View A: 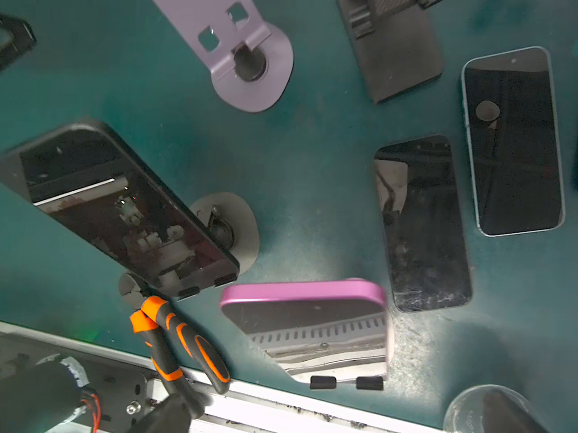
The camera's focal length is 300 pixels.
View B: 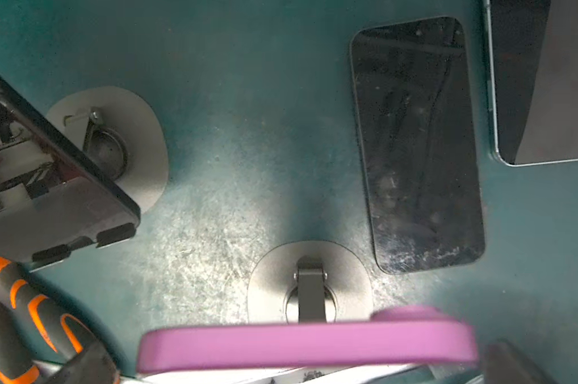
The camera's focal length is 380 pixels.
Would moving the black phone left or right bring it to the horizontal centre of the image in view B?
Left.
